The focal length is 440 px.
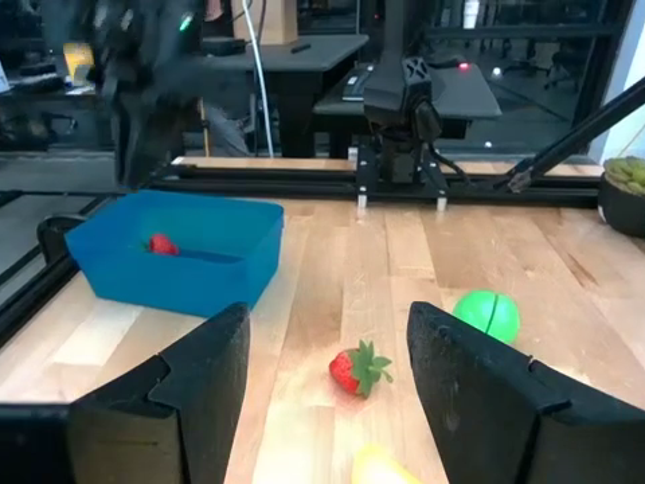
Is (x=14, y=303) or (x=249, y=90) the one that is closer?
(x=249, y=90)

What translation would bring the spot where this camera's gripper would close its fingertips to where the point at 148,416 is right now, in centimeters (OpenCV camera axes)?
(-2.2, 0.0, -6.2)

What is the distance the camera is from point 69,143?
135.44 inches

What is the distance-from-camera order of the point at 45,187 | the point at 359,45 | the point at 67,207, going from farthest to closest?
the point at 45,187, the point at 67,207, the point at 359,45

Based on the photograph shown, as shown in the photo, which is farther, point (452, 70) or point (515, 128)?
point (515, 128)

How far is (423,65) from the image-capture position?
0.547 m

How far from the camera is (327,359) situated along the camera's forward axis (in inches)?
13.80

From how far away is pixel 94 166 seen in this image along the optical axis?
3.148 metres

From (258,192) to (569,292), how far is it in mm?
407

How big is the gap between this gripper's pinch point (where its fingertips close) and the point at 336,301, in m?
0.311

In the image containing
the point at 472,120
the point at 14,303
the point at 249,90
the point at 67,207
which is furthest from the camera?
the point at 67,207

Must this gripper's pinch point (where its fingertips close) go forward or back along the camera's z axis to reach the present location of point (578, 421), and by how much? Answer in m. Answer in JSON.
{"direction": "back", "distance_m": 0.054}

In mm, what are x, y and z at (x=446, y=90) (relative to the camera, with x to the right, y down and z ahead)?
(274, -335, 985)

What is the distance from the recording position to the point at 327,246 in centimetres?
50.9

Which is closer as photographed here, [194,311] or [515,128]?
[194,311]

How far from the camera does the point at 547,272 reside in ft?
1.536

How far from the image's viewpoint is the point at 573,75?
3267 mm

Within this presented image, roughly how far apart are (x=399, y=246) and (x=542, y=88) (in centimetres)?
342.6

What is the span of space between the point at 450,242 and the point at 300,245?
17.7 cm

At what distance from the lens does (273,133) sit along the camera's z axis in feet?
3.041

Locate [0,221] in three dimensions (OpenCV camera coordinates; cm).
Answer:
(-181.2, -11.7, 231.3)

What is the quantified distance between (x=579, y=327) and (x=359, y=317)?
19.0 centimetres

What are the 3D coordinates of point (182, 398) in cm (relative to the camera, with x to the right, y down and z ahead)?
(-2.0, 2.2, 5.9)

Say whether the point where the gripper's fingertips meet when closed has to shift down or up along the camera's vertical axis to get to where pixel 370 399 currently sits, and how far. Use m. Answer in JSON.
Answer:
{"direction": "down", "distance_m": 0.094}

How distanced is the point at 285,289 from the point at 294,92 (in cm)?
57.2

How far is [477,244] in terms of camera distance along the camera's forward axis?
1.702 ft

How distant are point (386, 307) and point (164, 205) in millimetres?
268
